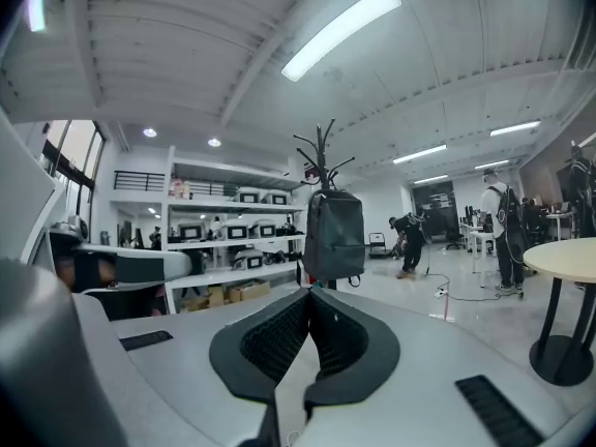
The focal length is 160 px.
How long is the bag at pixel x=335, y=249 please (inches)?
About 16 inches.
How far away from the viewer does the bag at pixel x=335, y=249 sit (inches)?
About 25 inches.
